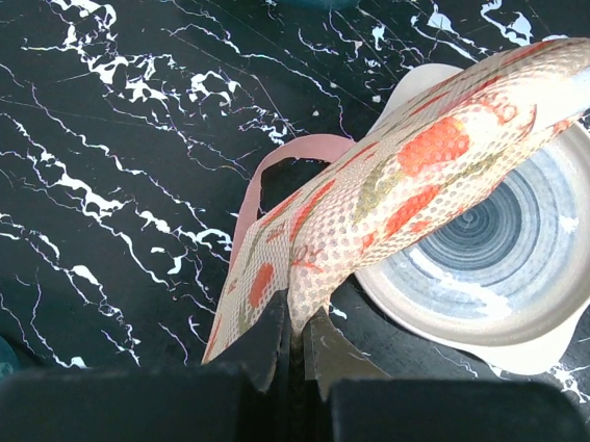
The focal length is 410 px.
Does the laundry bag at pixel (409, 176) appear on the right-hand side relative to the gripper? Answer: yep
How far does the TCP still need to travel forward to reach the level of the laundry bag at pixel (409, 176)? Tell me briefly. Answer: About 0.8 centimetres, forward only.
